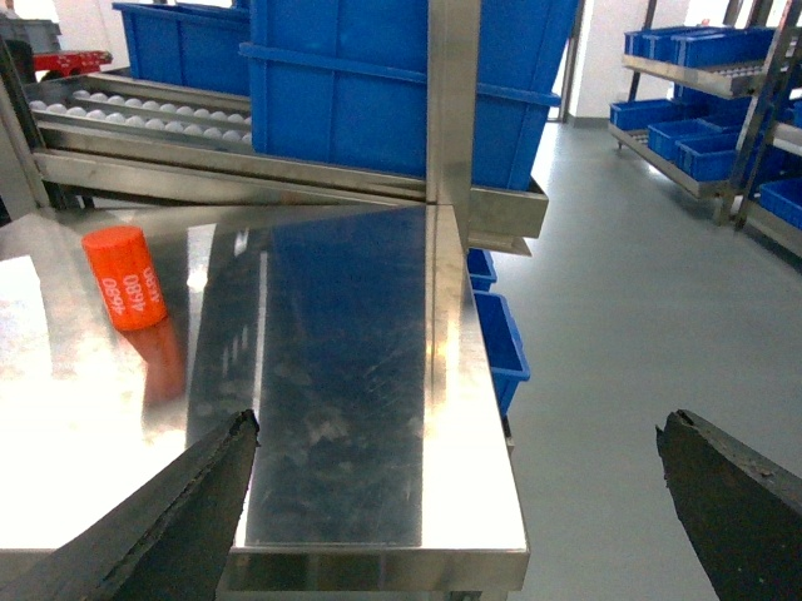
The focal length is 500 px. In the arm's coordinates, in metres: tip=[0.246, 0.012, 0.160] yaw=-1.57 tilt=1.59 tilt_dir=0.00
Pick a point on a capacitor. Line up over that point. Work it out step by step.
Capacitor: pixel (125, 277)
Going straight down, the gripper lands: below the picture
Gap right in the picture ≈ -0.257 m
Gap up in the picture ≈ 0.304 m
Picture right, in the arm's axes = (cos(yaw), sin(yaw)) = (cos(-1.57), sin(-1.57)) = (0.001, -1.000)
Picture up, in the arm's axes = (-sin(yaw), cos(yaw)) = (1.000, 0.001)
Move = gap right × picture right + gap up × picture up = -0.257 × (0.001, -1.000) + 0.304 × (1.000, 0.001) = (0.304, 0.257) m
New position = tip + move = (0.246, 0.012) + (0.304, 0.257) = (0.550, 0.269) m
Length of the move = √(0.304² + 0.257²) = 0.398 m
Already lined up (within 0.02 m)? 0.398 ≥ 0.02, so no
